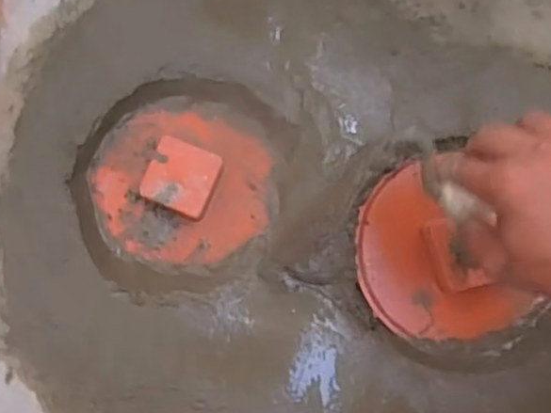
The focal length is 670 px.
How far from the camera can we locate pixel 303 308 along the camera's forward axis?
21.57 inches

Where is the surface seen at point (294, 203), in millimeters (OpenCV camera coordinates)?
(15, -3, 560)

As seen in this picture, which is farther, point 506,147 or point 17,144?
point 17,144

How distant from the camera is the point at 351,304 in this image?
56.2 centimetres

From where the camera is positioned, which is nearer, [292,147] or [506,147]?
[506,147]

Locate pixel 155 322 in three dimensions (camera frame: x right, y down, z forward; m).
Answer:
(-0.098, 0.095, 0.538)

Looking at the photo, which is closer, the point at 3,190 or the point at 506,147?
the point at 506,147

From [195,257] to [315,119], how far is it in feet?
0.503

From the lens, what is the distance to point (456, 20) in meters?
0.585

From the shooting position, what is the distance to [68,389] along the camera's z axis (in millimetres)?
529

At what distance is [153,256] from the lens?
559 millimetres

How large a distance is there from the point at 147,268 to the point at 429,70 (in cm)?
29.1

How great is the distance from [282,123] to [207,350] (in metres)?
0.199

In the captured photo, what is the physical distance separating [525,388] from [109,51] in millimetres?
436

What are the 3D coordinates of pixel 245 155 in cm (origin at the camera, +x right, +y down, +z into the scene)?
(-2.7, -4.5, 58.2)

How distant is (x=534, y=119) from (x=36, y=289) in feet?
1.282

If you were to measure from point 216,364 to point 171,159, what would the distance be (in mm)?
171

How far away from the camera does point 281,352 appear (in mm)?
541

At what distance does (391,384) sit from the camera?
1.771 ft

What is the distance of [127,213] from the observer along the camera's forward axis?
1.862 ft

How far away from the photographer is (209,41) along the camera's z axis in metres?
0.569
